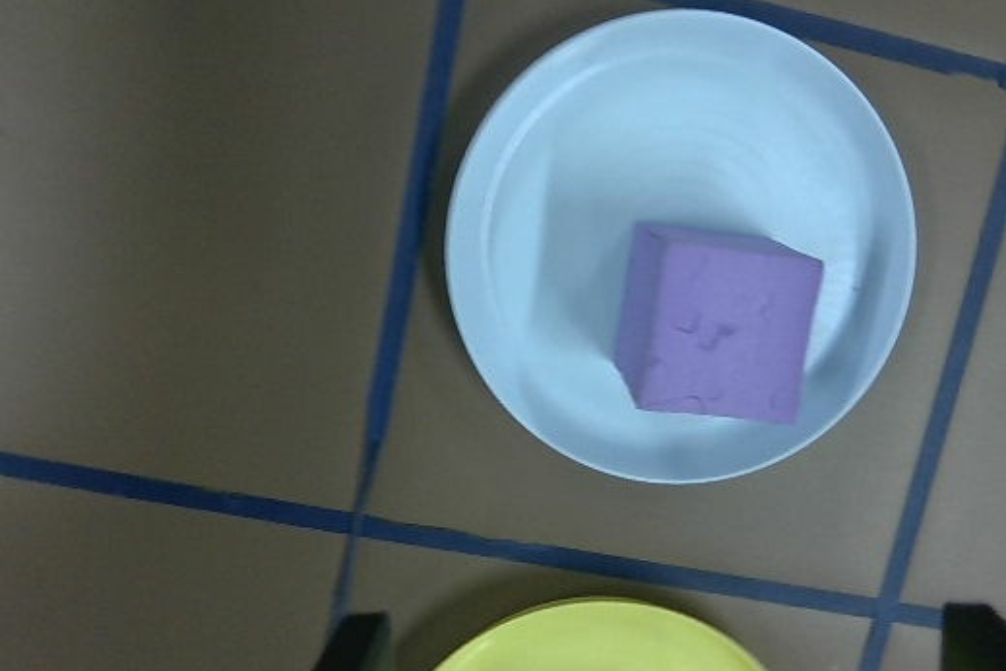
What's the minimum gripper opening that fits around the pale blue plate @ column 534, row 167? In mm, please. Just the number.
192
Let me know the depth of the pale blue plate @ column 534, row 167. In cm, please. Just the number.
35
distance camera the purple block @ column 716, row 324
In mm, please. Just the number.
311
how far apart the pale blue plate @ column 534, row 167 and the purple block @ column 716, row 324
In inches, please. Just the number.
4
